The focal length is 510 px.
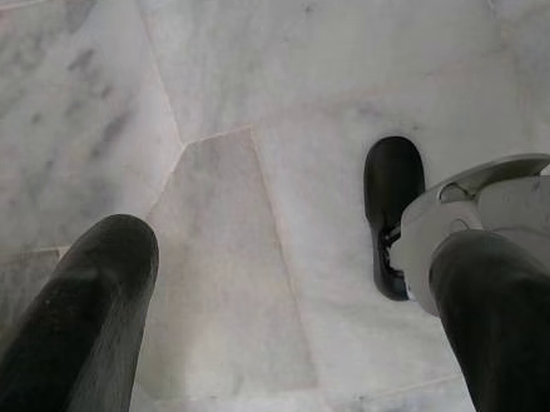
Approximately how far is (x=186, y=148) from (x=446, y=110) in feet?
1.046

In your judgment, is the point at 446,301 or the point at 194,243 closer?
the point at 446,301

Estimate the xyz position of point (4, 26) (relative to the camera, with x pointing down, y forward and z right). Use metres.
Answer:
(-0.228, 0.642, -0.344)

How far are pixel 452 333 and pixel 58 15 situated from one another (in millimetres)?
662

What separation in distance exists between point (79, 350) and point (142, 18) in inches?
24.77

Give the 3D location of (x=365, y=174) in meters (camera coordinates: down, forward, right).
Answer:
(-0.037, 0.613, 0.107)

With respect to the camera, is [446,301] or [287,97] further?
[287,97]

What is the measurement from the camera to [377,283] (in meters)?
0.607

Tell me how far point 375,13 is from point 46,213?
482 millimetres

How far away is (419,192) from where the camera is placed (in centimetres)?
59.6

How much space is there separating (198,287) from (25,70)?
0.355m

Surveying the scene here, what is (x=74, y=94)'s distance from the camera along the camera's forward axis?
643 mm

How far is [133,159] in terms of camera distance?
2.112 feet

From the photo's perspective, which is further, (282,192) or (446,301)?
(282,192)

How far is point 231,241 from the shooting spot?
64.3cm

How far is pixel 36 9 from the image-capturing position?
63.7 cm

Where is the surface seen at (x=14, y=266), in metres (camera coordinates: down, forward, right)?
(0.080, 0.666, -0.348)

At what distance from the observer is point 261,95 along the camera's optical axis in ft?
2.057

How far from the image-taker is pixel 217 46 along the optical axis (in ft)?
2.054

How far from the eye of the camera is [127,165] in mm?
645

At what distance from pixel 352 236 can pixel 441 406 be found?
242mm
